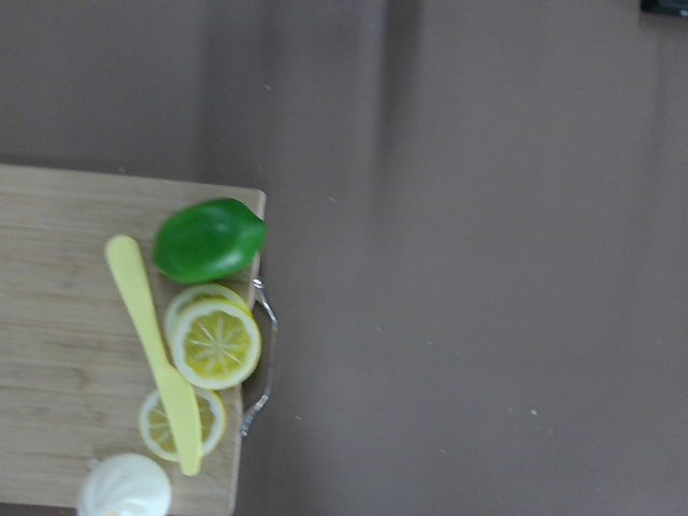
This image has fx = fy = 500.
Input: Find the distance between the point at [438, 245] and the camera. (Unit: centimetres) Answer in JSON.
Output: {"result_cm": 36.4}
Input: what is distance between the point at [52, 170] and the point at [478, 439]
(Unit: centimetres) Answer in JSON.
Output: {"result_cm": 36.0}
Input: What's the camera depth reading for the point at [346, 350]? (Unit: centimetres) Answer in JSON.
Output: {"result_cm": 36.7}
Input: From the camera, how far is the point at [52, 170]? (Unit: centimetres) Answer in JSON.
Output: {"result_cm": 33.3}
Input: What is the distance between the camera and the point at [478, 439]? (Unit: centimetres) Answer in JSON.
Output: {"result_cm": 37.7}
